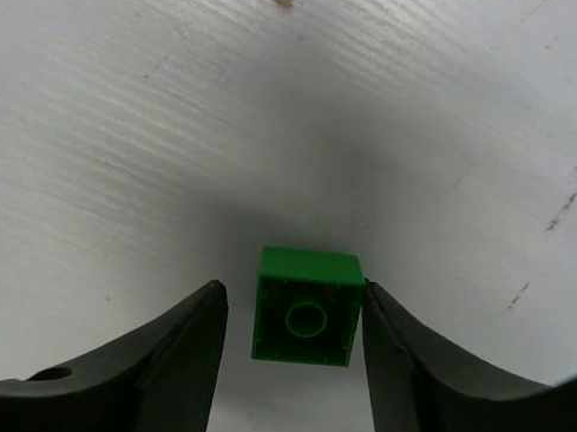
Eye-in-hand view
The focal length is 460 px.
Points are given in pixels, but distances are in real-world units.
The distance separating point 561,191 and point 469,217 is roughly 3.1 centimetres.
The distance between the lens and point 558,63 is 13.3 centimetres.
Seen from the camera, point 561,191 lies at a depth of 14.8 centimetres.
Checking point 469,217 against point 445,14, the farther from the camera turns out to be point 469,217.
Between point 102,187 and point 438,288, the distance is 11.9 centimetres.
